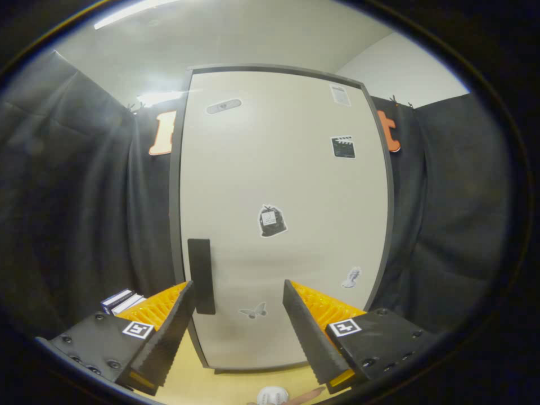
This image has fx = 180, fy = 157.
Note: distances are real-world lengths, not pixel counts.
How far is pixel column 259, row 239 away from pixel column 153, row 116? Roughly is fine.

1.10 m

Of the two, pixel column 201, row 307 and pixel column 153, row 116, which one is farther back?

Pixel column 153, row 116

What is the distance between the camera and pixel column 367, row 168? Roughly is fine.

0.28 m

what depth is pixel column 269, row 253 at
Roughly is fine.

0.26 m

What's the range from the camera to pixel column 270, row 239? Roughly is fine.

0.26 m

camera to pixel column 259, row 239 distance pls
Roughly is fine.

0.26 m

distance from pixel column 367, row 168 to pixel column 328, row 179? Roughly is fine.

0.08 m

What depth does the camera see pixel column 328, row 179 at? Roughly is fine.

0.27 m

